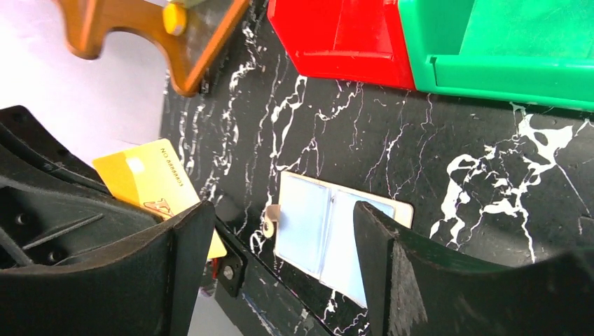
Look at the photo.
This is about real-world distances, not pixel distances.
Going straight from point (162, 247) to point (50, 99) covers 23.8 inches.
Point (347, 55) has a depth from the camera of 9.2 inches.
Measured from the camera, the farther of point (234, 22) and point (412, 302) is point (234, 22).
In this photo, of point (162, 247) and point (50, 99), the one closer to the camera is point (162, 247).
